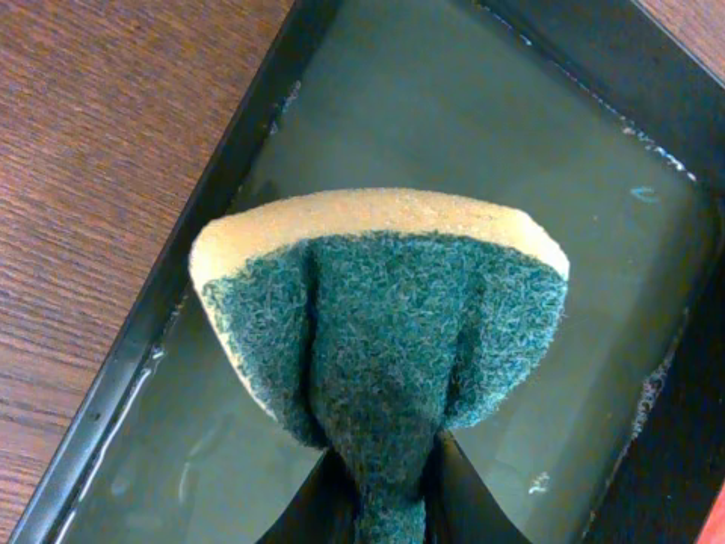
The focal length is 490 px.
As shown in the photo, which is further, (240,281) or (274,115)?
(274,115)

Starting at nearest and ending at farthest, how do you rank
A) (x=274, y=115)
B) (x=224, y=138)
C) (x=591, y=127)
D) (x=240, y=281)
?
(x=240, y=281)
(x=224, y=138)
(x=274, y=115)
(x=591, y=127)

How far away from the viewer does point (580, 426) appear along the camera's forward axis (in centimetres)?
18.4

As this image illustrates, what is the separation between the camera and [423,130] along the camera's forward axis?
15.6 cm

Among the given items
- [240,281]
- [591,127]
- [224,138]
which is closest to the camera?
[240,281]

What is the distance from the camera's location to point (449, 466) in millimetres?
72

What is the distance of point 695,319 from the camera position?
0.611 feet

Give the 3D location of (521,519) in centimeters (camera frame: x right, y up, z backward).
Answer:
(6.1, -9.4, -18.2)

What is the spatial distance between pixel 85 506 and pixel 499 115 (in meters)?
0.173

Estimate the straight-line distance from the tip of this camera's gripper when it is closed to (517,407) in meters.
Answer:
0.097

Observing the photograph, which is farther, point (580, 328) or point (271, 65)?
point (580, 328)

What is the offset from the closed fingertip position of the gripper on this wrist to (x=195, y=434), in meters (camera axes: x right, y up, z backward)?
(-0.055, -0.014, -0.054)

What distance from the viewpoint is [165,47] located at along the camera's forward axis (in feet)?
0.461

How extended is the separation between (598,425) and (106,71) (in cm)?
20.5

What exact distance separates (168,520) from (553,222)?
0.518ft

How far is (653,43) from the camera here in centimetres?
13.5

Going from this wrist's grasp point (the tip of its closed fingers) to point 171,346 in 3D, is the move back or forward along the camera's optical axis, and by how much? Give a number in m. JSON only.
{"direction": "forward", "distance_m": 0.049}

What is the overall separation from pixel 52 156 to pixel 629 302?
7.77 inches

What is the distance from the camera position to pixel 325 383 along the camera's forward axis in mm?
76

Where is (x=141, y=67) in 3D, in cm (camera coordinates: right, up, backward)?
(-6.1, 5.7, -14.0)

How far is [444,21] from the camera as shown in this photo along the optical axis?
0.154 meters

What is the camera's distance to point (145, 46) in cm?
13.9

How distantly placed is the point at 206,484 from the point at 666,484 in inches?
6.29

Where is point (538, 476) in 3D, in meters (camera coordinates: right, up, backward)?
(0.067, -0.078, -0.182)

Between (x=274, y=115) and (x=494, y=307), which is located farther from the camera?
(x=274, y=115)

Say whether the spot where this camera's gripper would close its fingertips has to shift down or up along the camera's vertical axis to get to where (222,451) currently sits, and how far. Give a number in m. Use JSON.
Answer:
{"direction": "down", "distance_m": 0.020}

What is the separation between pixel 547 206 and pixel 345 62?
84mm
